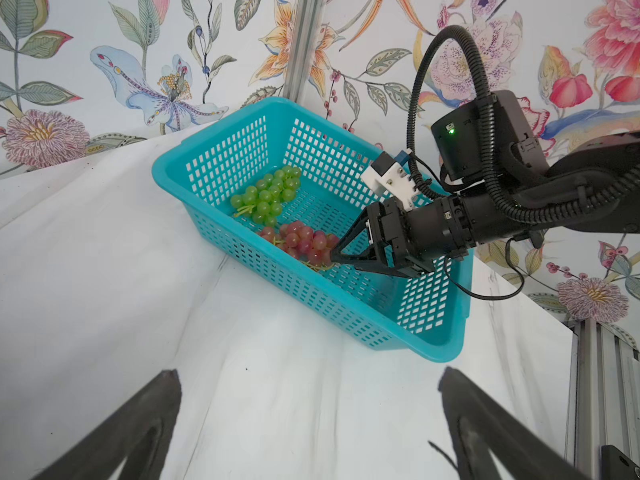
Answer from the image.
1. What depth would a depth sensor at the camera report for the spot at (x=426, y=277)?
0.354m
2. From where this photo was taken, how far away is the spot at (x=46, y=235)?
0.302m
3. Does the spot at (x=555, y=302) lie farther from the camera than the spot at (x=33, y=77)? True or false?
true
4. distance from camera to the spot at (x=512, y=457)?
0.066m
